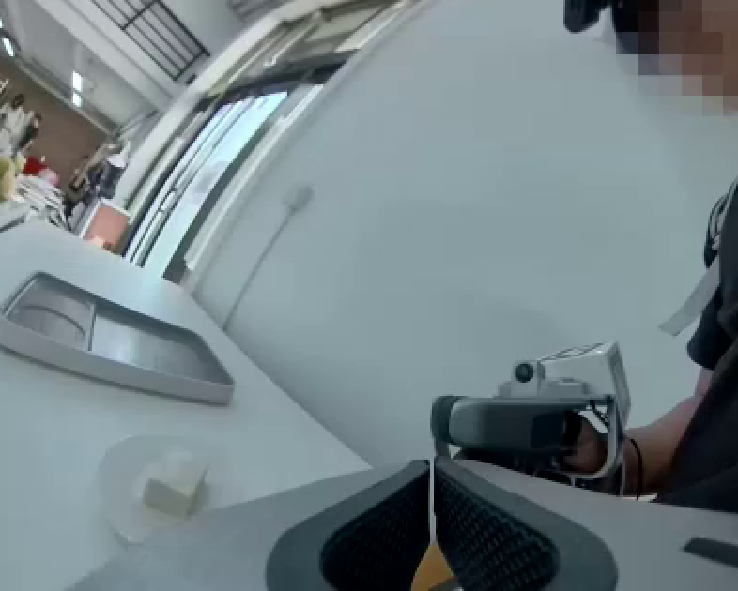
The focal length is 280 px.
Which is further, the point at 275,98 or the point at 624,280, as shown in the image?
the point at 275,98

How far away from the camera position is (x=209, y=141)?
269.1 centimetres

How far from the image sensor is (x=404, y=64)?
1141 mm

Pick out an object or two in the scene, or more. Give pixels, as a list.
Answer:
- plate (121,488)

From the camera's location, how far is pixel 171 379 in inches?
13.27

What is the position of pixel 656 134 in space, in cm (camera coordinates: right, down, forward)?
(88.1, -55.5, 56.2)

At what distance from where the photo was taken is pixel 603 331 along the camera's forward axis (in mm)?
509

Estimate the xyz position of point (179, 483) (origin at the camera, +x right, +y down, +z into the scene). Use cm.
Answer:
(-15.8, 14.4, 18.3)

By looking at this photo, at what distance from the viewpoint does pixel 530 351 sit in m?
0.568

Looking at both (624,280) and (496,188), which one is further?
(496,188)

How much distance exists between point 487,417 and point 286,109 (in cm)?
271.7

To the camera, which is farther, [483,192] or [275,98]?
[275,98]

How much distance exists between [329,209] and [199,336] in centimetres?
60.5

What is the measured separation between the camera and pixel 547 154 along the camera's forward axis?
0.701 meters

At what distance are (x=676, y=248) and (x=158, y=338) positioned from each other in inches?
45.71

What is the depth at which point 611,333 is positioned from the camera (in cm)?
50.0

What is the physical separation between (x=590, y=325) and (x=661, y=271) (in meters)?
0.255

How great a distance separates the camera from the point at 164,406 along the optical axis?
0.303 meters
